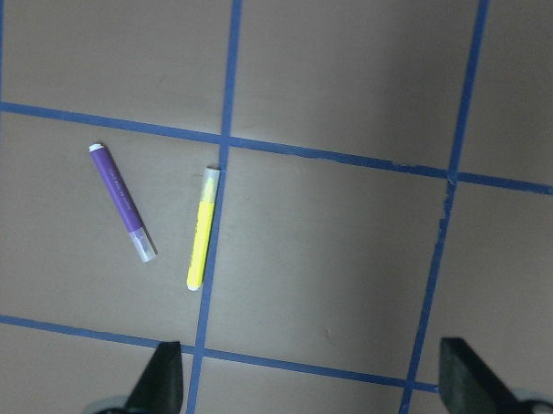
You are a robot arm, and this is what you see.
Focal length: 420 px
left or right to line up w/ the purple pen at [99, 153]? left
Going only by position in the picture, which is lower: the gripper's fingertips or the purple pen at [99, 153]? the gripper's fingertips
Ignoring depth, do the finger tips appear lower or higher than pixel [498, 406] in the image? higher
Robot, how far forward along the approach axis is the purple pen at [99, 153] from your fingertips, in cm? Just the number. 28.4
